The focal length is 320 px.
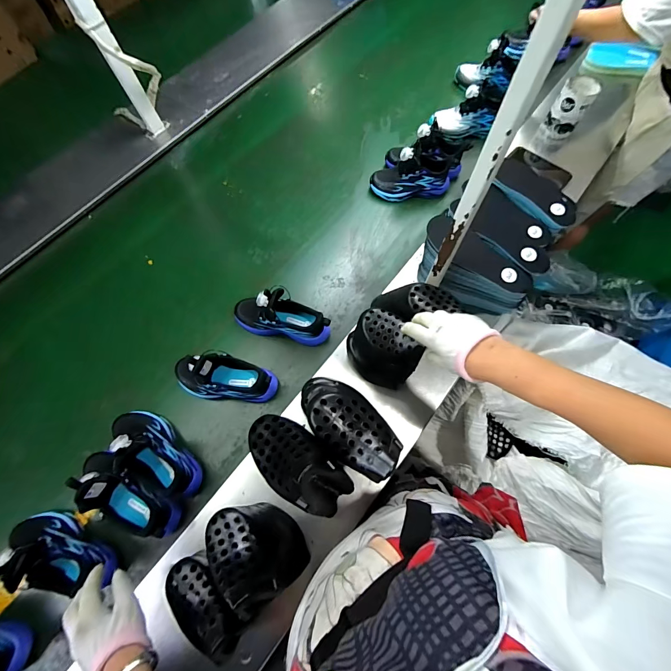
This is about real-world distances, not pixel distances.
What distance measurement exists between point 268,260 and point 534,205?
24.26 inches

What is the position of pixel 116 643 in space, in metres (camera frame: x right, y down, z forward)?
(-0.260, 0.365, 0.387)

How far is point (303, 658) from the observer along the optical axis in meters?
0.339

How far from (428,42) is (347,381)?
1.288 m

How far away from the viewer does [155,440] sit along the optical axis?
2.009 ft

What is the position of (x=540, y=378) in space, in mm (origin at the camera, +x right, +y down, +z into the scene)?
(223, 47, 354)

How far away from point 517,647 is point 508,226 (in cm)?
72.7

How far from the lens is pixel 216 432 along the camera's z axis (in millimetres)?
672

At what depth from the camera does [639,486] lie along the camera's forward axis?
254 millimetres

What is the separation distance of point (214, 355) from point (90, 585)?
0.362m

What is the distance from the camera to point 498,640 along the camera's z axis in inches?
7.05

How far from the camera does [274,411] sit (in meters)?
0.676

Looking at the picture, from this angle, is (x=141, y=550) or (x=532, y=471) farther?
(x=532, y=471)

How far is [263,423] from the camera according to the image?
46.0 centimetres

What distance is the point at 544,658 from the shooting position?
165mm

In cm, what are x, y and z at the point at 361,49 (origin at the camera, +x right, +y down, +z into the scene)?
(9.4, -103.2, 115.6)

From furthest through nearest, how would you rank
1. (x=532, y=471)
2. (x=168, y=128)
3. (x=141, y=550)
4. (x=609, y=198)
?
1. (x=609, y=198)
2. (x=168, y=128)
3. (x=532, y=471)
4. (x=141, y=550)

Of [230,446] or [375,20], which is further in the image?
[375,20]

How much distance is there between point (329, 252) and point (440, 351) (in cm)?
47.9

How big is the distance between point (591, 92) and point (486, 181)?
0.783 meters

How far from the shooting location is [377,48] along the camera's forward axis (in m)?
1.166

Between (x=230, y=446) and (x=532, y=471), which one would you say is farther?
(x=532, y=471)

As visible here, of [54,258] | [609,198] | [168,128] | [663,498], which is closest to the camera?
[663,498]
